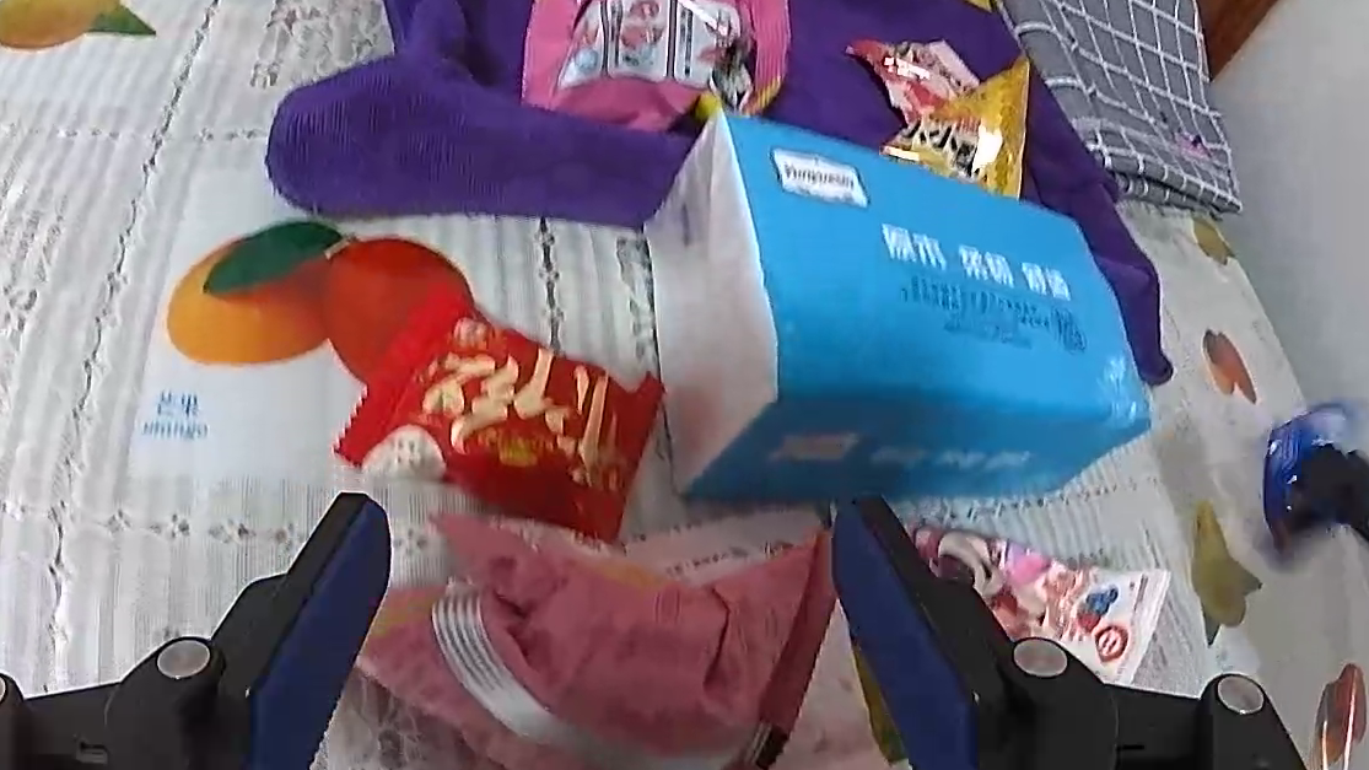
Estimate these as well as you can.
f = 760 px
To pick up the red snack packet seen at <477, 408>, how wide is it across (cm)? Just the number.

3.8

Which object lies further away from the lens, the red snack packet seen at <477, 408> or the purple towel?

purple towel

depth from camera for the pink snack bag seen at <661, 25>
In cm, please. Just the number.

21.5

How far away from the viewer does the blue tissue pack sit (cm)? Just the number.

16.7

